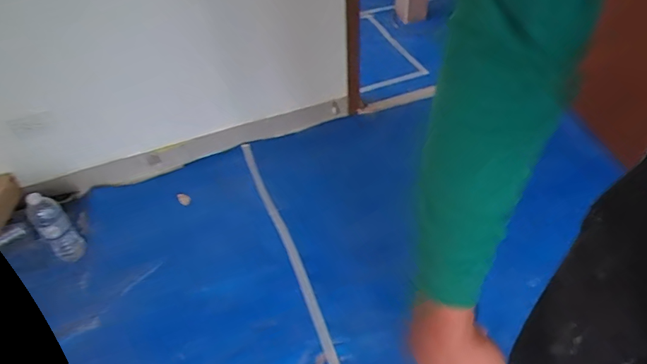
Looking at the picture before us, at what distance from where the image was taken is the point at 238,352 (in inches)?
44.58

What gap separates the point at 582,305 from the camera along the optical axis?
1.755ft

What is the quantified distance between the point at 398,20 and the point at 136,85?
1312 millimetres

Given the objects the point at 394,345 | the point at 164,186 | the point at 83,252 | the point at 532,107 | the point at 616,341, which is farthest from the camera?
the point at 164,186

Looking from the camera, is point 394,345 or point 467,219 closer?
point 467,219

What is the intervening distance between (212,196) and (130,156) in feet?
0.923

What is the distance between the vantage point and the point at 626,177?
48.2 centimetres

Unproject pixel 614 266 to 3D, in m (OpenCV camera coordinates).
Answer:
(0.306, 0.089, 0.497)

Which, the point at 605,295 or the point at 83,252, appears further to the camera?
the point at 83,252

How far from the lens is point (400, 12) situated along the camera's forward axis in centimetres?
207.3

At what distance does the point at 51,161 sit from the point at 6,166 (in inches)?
4.52

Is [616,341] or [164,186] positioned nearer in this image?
[616,341]

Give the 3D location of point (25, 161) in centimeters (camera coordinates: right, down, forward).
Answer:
(-85.0, -5.9, 134.6)

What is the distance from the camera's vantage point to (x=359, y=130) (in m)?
1.670

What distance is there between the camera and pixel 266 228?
1.402 metres

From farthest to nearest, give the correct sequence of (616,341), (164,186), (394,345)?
(164,186) → (394,345) → (616,341)

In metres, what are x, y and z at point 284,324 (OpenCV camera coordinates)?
(-0.098, 0.359, 1.187)

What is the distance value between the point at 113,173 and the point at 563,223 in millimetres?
1269

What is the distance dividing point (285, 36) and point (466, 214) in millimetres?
1036

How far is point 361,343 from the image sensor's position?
1.153 m

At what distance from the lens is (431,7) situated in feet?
7.202

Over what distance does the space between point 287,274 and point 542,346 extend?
793 millimetres

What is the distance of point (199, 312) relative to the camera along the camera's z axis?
119.9 centimetres
